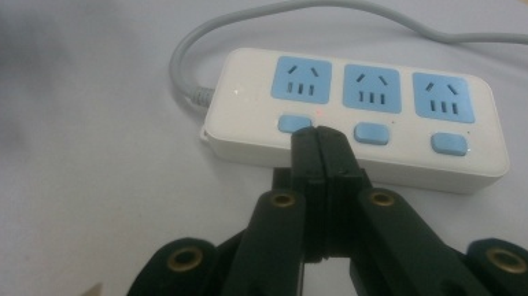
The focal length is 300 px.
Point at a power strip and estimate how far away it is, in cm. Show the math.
Location: (413, 114)
Endpoints: (212, 101), (501, 138)
Size in the image = sqrt((501 - 212)**2 + (138 - 101)**2) = 291 px
Physical size ~ 16.5 cm
Distance from the camera = focal length * physical size / size in the image = 300 * 16.5 / 291 = 17.0 cm
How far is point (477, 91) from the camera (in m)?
0.182
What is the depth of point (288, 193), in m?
0.077
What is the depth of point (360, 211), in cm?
7.1
